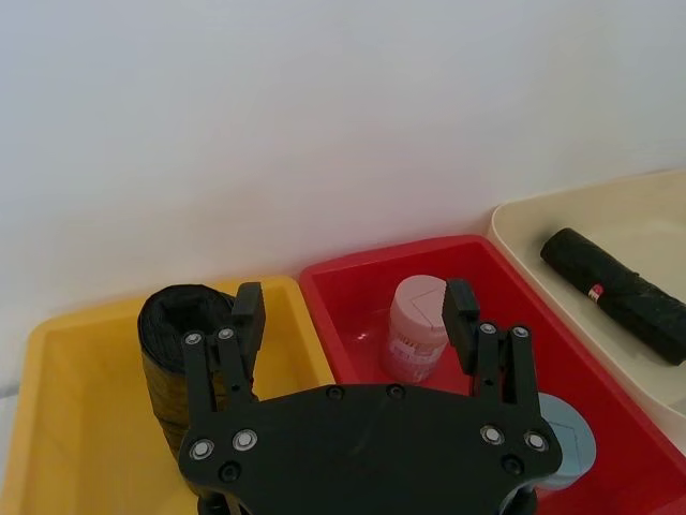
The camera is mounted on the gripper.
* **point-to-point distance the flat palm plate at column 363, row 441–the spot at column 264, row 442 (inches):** 1
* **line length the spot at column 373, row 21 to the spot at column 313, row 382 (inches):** 9
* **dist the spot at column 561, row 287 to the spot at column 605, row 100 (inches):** 8
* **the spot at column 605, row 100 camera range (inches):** 16
